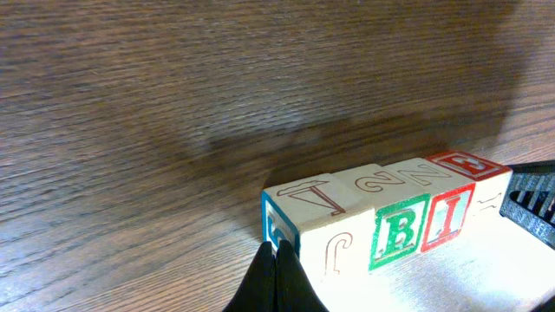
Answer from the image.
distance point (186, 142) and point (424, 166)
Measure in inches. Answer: 4.3 in
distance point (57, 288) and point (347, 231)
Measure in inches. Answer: 3.8 in
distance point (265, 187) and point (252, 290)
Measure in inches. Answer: 2.0 in
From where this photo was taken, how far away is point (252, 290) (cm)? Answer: 6.4 cm
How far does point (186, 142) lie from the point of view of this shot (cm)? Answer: 9.2 cm
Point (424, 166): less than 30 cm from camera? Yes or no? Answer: yes
